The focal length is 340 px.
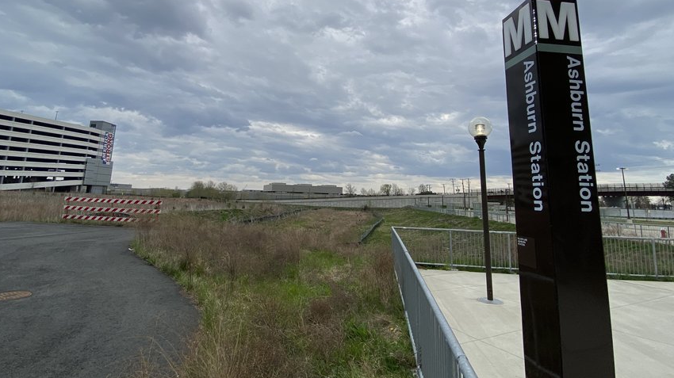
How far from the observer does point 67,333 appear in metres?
4.89

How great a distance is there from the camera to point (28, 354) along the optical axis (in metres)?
4.18

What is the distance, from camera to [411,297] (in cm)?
491

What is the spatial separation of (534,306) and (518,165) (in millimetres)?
1218

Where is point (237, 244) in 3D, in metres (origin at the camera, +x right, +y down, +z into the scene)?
(-3.34, 1.86, 11.27)

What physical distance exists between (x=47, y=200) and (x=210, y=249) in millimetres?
24976

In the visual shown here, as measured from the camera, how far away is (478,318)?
613 cm

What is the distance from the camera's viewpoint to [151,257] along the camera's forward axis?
33.3ft

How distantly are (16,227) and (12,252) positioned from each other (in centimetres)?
839

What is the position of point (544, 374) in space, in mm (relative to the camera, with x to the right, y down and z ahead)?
(1659, 1494, 2837)

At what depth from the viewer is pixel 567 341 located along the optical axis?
8.82 feet

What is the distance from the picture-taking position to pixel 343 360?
4440 mm

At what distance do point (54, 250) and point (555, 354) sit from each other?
43.9ft

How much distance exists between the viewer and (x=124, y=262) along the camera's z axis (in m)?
9.71

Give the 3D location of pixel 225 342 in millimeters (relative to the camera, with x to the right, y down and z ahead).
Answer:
(-1271, 1746, 3854)

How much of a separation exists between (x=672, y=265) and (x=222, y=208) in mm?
31950

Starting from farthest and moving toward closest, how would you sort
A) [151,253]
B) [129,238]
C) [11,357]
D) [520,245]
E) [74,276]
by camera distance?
1. [129,238]
2. [151,253]
3. [74,276]
4. [11,357]
5. [520,245]

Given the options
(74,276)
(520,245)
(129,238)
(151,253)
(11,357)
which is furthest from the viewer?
(129,238)

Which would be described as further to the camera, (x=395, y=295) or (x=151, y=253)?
(x=151, y=253)

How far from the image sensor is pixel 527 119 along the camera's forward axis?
9.94 feet

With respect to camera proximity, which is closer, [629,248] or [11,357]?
[11,357]

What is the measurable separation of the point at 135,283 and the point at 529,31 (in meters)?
8.64

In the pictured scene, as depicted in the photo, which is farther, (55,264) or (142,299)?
(55,264)
